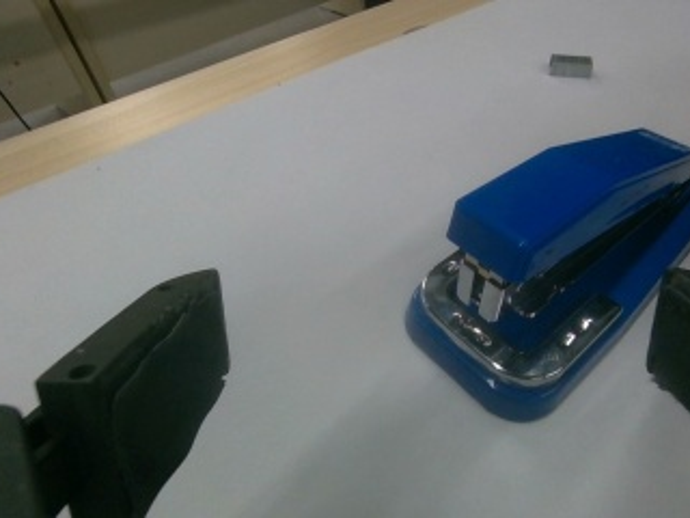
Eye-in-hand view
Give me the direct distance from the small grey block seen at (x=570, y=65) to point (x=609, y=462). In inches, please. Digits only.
9.0

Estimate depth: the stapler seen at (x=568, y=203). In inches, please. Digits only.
4.5

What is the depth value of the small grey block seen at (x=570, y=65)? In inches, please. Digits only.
10.4

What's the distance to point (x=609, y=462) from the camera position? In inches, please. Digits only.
4.9

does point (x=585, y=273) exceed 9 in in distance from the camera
No.

